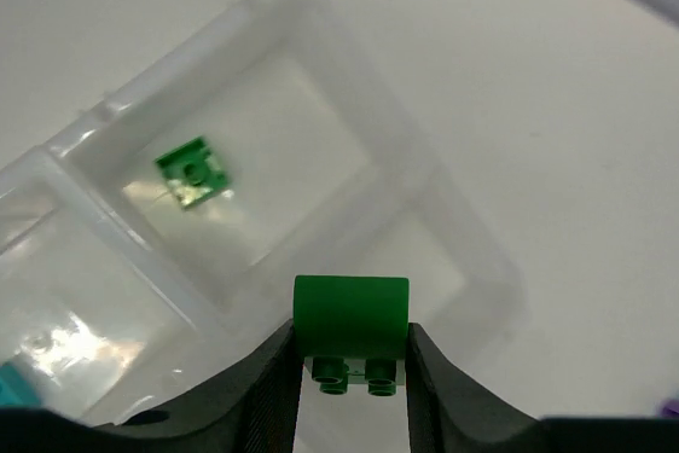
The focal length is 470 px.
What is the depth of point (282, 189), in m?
0.317
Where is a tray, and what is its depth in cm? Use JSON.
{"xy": [305, 125], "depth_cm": 31.9}
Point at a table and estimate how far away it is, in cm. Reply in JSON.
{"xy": [592, 125], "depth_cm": 40.3}
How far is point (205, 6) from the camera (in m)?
0.294
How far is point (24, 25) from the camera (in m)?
0.263
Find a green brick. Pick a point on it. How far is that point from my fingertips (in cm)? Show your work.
Where the fingertips would meet: pixel (354, 328), depth ≈ 14.9 cm
Green brick: pixel (352, 317), depth ≈ 12.3 cm
Forward = object depth - fingertip depth = 12.3 - 14.9 = -2.6 cm
Right of the fingertips ≈ 0.1 cm
Down from the fingertips ≈ -0.6 cm
Straight-line distance = sqrt(forward^2 + right^2 + down^2) = sqrt((-2.6)^2 + 0.1^2 + (-0.6)^2) = 2.7 cm
